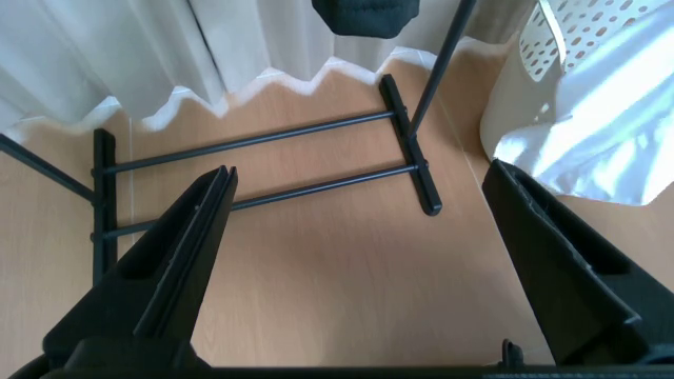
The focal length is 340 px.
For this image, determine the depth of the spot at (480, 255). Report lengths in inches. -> About 29.8 inches.
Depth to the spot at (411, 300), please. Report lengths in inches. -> Estimated at 28.2 inches.
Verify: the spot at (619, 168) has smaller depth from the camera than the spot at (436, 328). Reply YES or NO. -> YES
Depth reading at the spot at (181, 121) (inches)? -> It's about 35.2 inches away.
